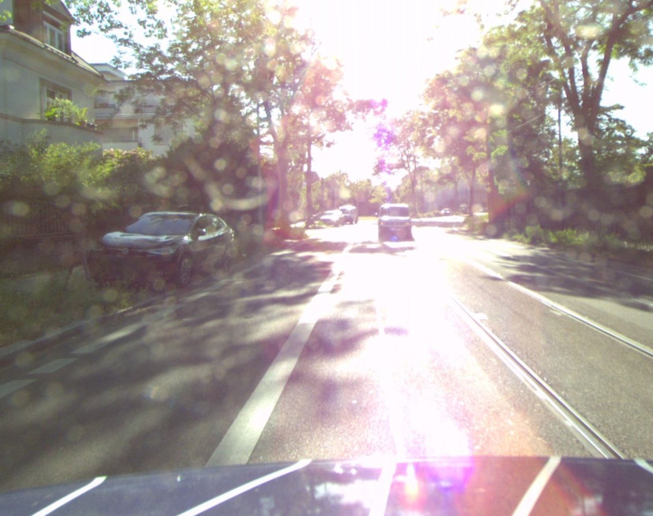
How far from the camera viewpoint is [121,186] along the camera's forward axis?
2251cm

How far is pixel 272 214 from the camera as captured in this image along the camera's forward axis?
133 feet

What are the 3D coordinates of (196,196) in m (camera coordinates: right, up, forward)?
(-6.99, 3.55, 28.19)

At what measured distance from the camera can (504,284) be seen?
10.2m

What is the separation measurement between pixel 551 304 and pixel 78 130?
66.4 ft

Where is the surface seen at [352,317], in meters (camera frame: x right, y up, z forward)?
(0.46, -0.90, 7.68)

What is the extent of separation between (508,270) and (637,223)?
8.95 meters

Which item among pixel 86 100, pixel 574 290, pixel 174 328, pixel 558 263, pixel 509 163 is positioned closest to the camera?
pixel 174 328

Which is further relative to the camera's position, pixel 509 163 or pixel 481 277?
pixel 509 163

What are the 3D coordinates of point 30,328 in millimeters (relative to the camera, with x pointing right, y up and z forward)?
(-3837, -881, 7151)

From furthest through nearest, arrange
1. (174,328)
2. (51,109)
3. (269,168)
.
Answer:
(269,168), (51,109), (174,328)

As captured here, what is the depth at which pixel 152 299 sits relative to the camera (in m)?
10.4

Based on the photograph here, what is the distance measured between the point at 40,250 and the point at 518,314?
11.6 m

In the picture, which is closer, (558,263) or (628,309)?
(628,309)

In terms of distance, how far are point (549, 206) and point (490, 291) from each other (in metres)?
20.1

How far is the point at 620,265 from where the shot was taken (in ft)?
39.9

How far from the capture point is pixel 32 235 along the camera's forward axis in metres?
13.9

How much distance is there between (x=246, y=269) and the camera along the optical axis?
15065 millimetres

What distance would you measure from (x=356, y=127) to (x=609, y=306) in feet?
108

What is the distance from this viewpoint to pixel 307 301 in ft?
30.8

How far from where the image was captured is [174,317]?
8.58 metres

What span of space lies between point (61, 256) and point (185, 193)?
14.2 meters

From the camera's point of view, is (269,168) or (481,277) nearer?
(481,277)
